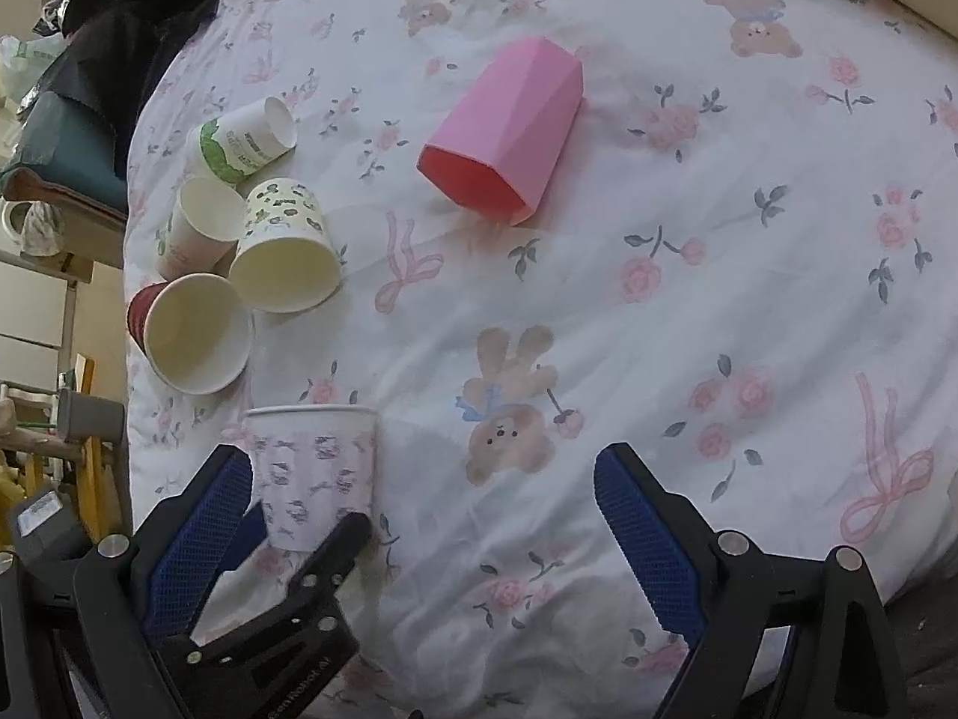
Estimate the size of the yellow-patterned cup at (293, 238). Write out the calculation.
Actual size ≈ 8.6 cm
Endpoints: (276, 311), (306, 187)
Apparent size = √((306 − 276)² + (311 − 187)²) = 128 px
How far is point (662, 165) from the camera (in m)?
0.20
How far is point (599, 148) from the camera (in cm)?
22.2
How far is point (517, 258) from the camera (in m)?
0.23
